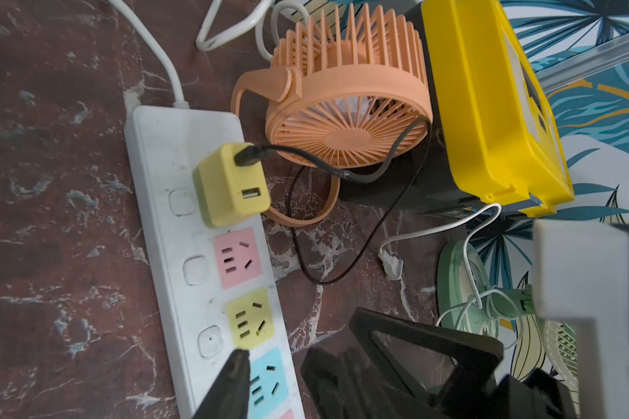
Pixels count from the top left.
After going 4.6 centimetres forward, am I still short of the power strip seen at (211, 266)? yes
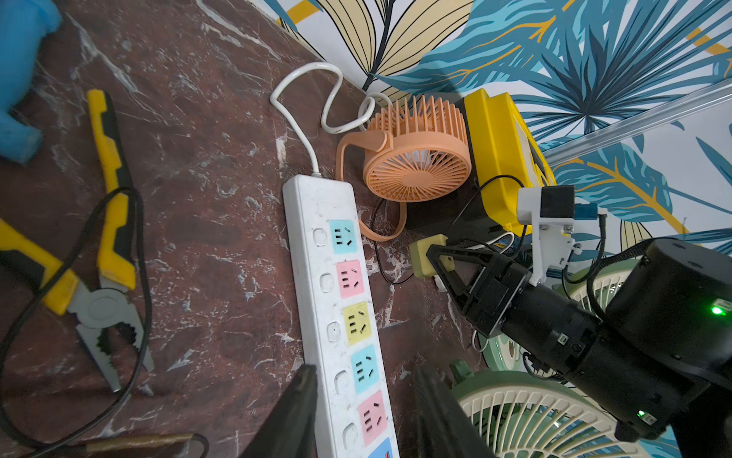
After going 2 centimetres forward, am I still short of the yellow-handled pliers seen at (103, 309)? yes
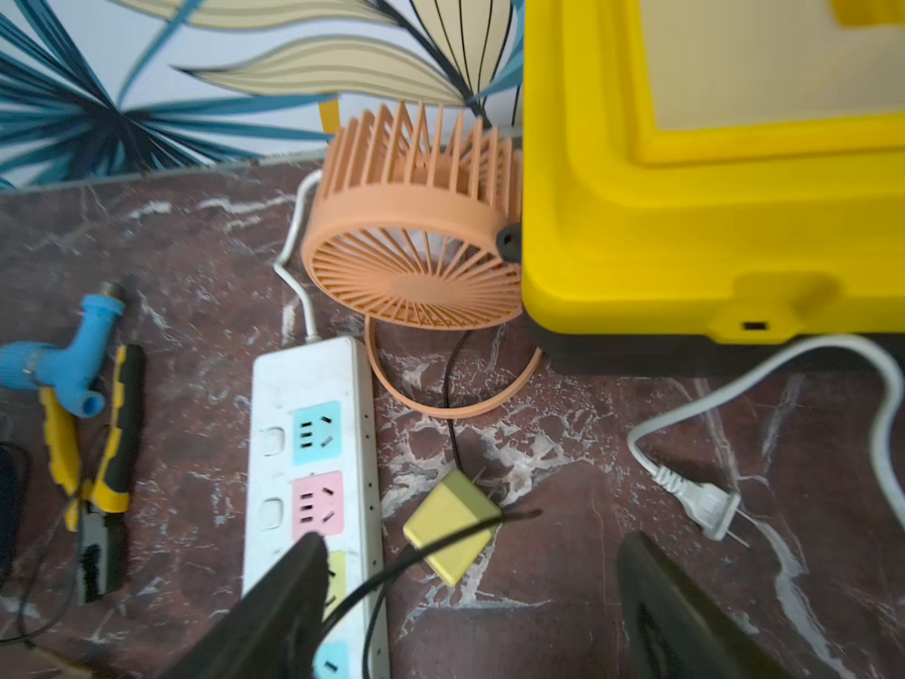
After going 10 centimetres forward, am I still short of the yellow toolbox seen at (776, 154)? no
